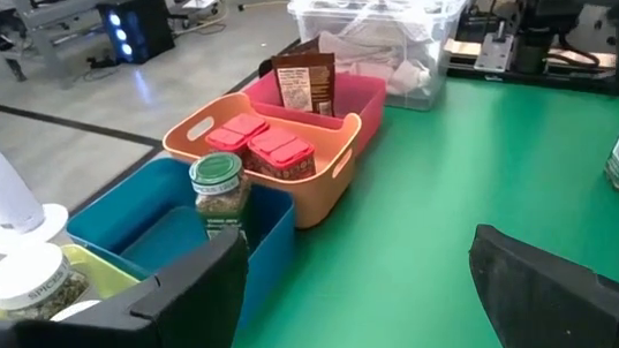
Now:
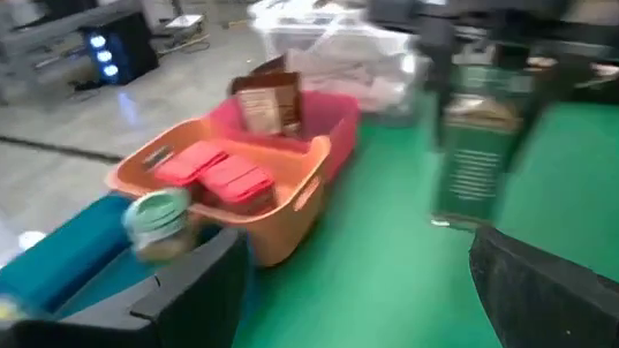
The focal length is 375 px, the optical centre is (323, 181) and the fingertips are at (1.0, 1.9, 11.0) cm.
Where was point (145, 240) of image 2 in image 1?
[203, 194]
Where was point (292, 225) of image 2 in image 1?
[328, 191]
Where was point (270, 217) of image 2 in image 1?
[311, 181]
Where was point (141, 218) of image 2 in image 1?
[202, 174]
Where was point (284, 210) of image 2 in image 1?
[323, 176]
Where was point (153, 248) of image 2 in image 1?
[210, 202]
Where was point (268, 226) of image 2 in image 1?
[308, 190]
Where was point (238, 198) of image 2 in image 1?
[283, 163]
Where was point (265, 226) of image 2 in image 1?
[306, 190]
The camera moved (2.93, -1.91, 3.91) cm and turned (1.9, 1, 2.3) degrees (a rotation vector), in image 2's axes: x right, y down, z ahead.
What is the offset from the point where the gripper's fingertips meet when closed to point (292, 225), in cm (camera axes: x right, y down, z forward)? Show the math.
Match in image 1: (328, 191)
Lens distortion: small
With the camera's turn undone = (328, 191) rotated by (-1.9, -1, -2.3) degrees = (322, 203)
Disparity in x = 322 - 292 = 30 px
Pixels from centre = 322 - 323 = -1 px
Depth = (focal length * move right - pixels from centre * move ahead) / disparity = (375 * 2.93 - (-1) * 3.91) / 30 = (1098.75 - (-3.91)) / 30 = 1102.66 / 30 = 36.8 cm
Right of the camera = (x - centre x) * depth / focal length = (292 - 323) * 36.8 / 375 = -3.0 cm
Down from the camera = (y - centre y) * depth / focal length = (225 - 181) * 36.8 / 375 = 4.3 cm
Offset = (right, down, depth) - fingertips = (-3.0, 4.3, 36.8) - (1.0, 1.9, 11.0) = (-4.0, 2.4, 25.8) cm
If I closed now, would that point be between the fingertips? no
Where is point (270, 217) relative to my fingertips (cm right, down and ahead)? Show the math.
Match in image 1: (311, 181)
Lens distortion: small
With the camera's turn undone = (311, 181) rotated by (-1.9, -1, -2.3) degrees = (305, 194)
Disparity in x = 305 - 270 = 35 px
Pixels from centre = 305 - 323 = -18 px
Depth = (focal length * move right - pixels from centre * move ahead) / disparity = (375 * 2.93 - (-18) * 3.91) / 35 = (1098.75 - (-70.38)) / 35 = 1169.13 / 35 = 33.4 cm
Right of the camera = (x - centre x) * depth / focal length = (270 - 323) * 33.4 / 375 = -4.7 cm
Down from the camera = (y - centre y) * depth / focal length = (217 - 181) * 33.4 / 375 = 3.2 cm
Offset = (right, down, depth) - fingertips = (-4.7, 3.2, 33.4) - (1.0, 1.9, 11.0) = (-5.7, 1.3, 22.4) cm
If I closed now, would that point be between the fingertips? no
